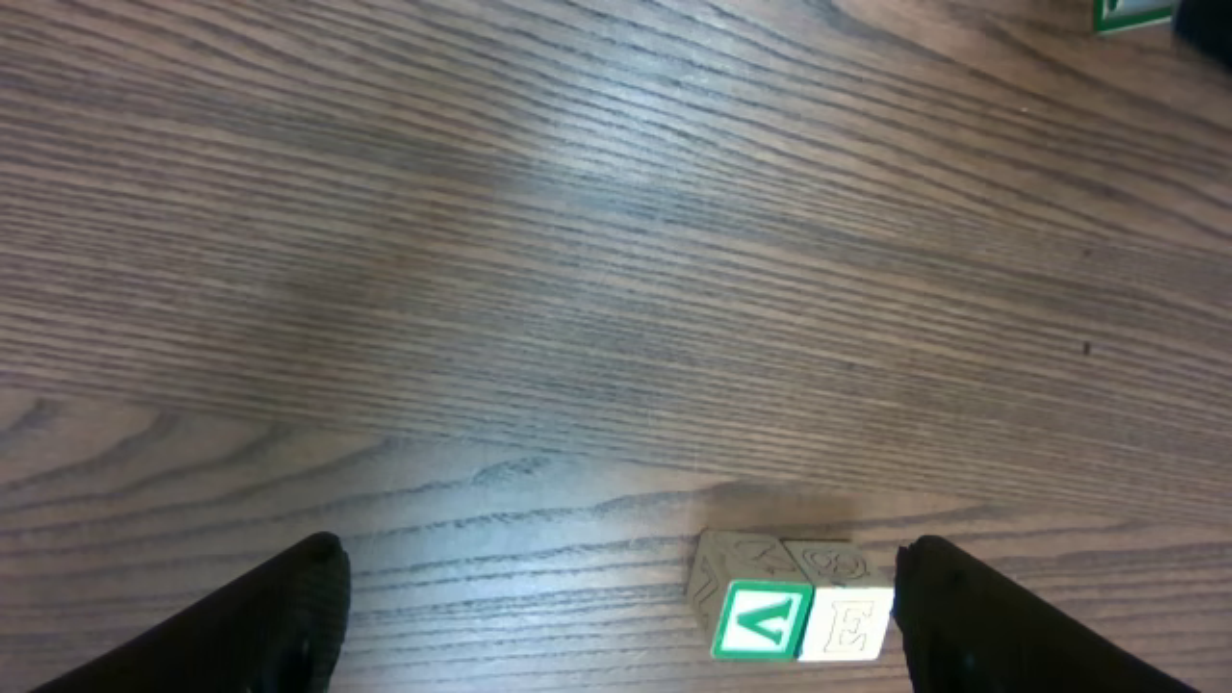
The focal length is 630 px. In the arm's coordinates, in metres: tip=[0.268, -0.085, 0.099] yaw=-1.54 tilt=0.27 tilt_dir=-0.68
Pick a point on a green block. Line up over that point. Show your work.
Green block: at (763, 616)
Going straight down, the gripper lands at: (555, 368)
Error right in the picture ≈ 0.064 m
Error up in the picture ≈ -0.079 m
Picture right, in the arm's axes = (cos(yaw), sin(yaw)) = (cos(-1.54), sin(-1.54)) = (0.031, -1.000)
Picture up, in the arm's axes = (-sin(yaw), cos(yaw)) = (1.000, 0.031)
Move = error right · picture right + error up · picture up = 0.064 · (0.031, -1.000) + (-0.079) · (1.000, 0.031) = (-0.077, -0.066) m
New position = tip + move = (0.268, -0.085) + (-0.077, -0.066) = (0.191, -0.151) m
Distance to move = √((-0.077)² + (-0.066)²) = 0.101 m
Lined up to begin with (within 0.02 m)? 0.101 ≥ 0.02, so no
